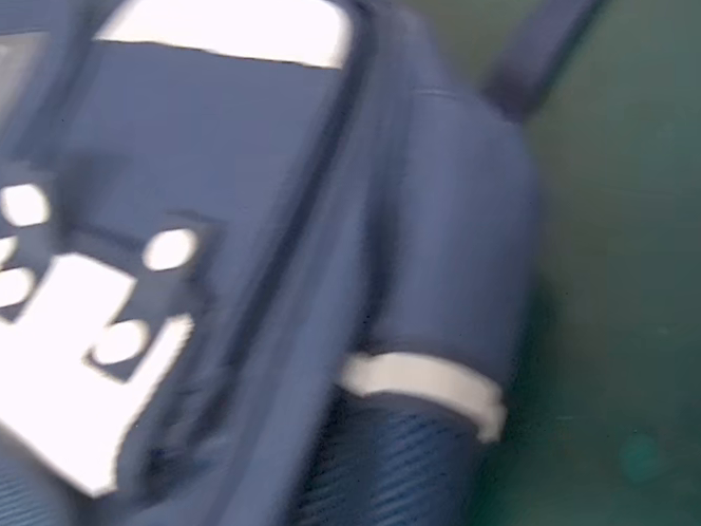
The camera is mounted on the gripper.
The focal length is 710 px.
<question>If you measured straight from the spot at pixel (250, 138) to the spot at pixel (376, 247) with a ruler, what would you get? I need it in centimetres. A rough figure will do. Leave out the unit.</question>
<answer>6</answer>
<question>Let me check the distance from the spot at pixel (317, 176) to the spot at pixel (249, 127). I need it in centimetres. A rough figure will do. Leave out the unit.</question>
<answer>3</answer>
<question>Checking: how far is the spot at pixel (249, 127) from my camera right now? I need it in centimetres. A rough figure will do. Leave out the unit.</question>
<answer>25</answer>
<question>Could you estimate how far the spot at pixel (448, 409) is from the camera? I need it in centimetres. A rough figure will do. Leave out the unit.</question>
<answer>20</answer>
